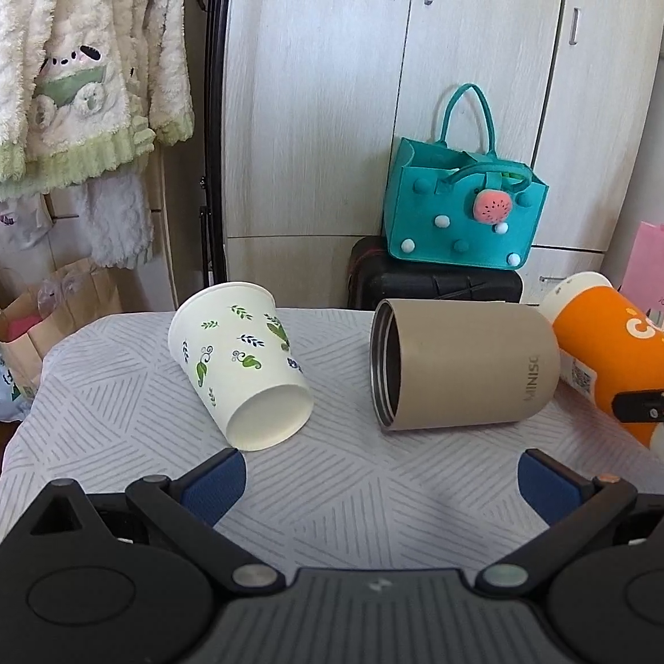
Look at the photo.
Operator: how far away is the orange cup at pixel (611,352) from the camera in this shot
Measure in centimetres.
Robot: 23.8 centimetres
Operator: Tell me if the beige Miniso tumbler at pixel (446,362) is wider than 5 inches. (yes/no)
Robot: No
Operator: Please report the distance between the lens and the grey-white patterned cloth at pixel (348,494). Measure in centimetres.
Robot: 21.2 centimetres
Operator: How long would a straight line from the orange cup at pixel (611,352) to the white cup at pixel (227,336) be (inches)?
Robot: 8.9 inches
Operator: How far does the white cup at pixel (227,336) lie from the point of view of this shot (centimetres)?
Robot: 21.4 centimetres
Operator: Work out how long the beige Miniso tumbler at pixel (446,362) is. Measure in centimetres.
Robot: 11.8 centimetres
